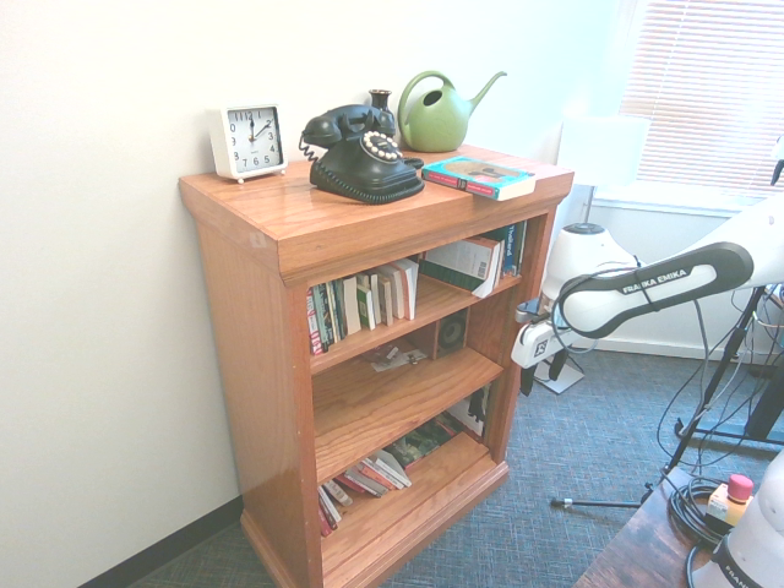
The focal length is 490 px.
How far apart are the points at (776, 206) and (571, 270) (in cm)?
28.5
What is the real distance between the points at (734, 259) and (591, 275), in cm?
18.6
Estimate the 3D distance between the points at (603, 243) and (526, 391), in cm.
33.1
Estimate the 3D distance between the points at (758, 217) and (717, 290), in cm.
9.9
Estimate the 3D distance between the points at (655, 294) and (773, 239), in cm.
14.0
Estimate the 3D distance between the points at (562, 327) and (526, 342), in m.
0.081
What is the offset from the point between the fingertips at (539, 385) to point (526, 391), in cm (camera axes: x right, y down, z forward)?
-3.7, 0.5, -3.5
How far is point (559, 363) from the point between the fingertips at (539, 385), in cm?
5.9
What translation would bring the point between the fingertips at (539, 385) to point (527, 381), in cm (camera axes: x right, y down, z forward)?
-3.9, -1.7, -5.2
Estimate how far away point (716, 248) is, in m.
0.607
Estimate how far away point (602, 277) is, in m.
0.723
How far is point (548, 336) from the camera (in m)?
0.889
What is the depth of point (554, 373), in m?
1.009
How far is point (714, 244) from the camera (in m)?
0.612
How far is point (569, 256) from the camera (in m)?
0.809
